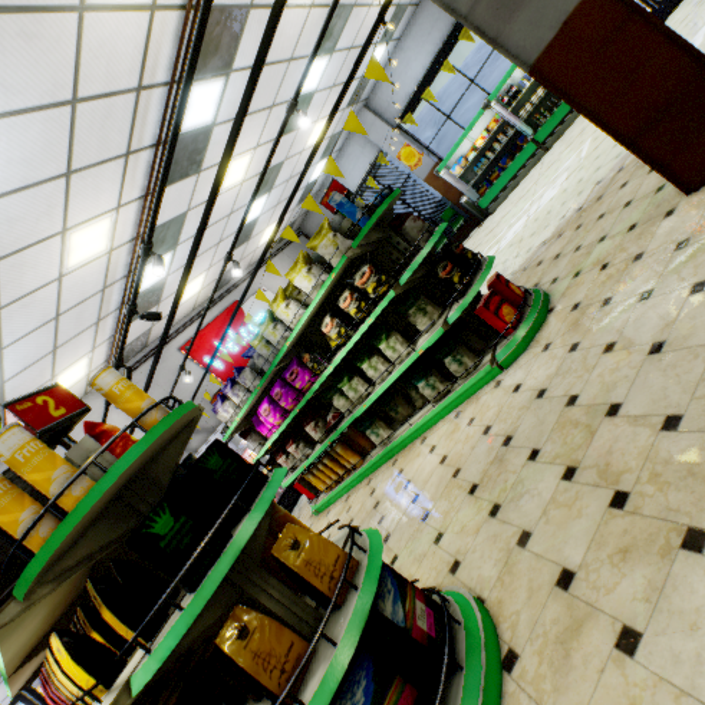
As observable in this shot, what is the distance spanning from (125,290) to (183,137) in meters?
2.86

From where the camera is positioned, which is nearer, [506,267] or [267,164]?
[267,164]

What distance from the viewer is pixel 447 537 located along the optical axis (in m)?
3.41

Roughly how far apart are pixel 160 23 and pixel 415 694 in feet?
19.8

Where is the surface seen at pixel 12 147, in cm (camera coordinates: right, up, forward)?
(-320, 194, 415)

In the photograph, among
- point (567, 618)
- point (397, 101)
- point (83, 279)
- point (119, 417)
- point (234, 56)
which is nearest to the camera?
point (567, 618)

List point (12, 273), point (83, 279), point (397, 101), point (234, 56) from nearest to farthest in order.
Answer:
1. point (12, 273)
2. point (234, 56)
3. point (83, 279)
4. point (397, 101)

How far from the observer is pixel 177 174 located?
22.9ft

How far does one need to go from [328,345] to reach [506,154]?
9.25 metres

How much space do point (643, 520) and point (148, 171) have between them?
6.76 meters

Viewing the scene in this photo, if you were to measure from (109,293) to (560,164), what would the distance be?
8.79m

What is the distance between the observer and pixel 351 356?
602 centimetres

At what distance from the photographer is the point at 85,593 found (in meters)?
3.72

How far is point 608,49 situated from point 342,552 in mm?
3699

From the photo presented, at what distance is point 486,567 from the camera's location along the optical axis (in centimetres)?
279

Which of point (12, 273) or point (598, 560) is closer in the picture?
point (598, 560)

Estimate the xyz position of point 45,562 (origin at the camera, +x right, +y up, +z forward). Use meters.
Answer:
(-1.18, -0.79, 1.81)

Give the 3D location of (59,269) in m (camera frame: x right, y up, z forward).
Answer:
(-3.95, 1.14, 6.07)

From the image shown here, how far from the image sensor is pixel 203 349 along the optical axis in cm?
1191

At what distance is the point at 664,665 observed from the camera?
1610 mm

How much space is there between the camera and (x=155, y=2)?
14.3ft

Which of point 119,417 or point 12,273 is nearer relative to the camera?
point 12,273

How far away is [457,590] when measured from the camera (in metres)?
2.71
